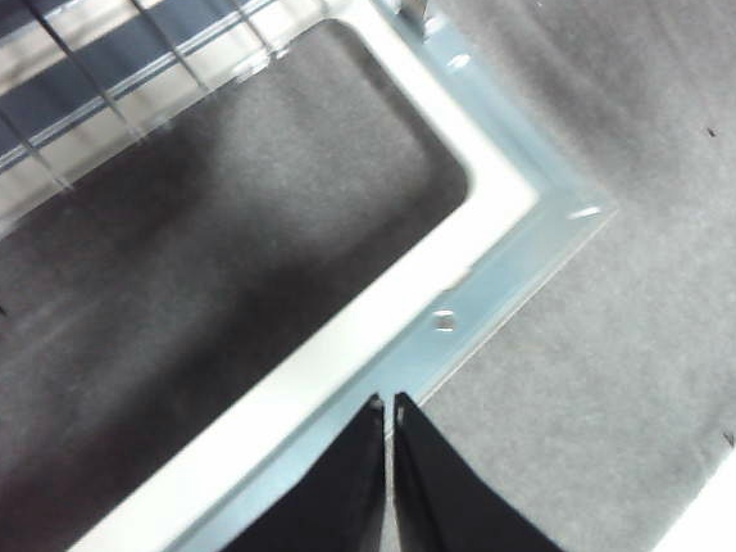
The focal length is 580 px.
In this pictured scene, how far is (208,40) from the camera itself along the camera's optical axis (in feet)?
0.78

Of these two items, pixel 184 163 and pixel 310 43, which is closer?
pixel 184 163

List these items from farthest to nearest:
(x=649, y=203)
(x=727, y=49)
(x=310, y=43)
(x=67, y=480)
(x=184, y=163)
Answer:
(x=727, y=49) → (x=649, y=203) → (x=310, y=43) → (x=184, y=163) → (x=67, y=480)

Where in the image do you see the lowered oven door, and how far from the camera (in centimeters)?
(484, 238), 22.5 centimeters

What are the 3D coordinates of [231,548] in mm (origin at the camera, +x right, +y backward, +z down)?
(-16, -71, 33)

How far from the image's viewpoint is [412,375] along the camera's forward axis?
0.21m

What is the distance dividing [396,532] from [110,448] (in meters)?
0.12

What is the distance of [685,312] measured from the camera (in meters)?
0.29

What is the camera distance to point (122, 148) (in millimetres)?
239

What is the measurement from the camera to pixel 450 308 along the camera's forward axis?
0.709ft

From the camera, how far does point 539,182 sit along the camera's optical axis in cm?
23.4

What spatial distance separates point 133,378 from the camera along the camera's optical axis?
226mm

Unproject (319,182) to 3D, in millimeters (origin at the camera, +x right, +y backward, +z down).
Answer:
(-21, -256, -41)

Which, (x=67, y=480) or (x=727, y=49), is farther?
(x=727, y=49)

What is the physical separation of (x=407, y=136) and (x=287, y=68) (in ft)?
0.20

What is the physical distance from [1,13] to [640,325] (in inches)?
11.59

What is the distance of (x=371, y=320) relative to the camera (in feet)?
0.69

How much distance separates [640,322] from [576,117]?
10.8 cm
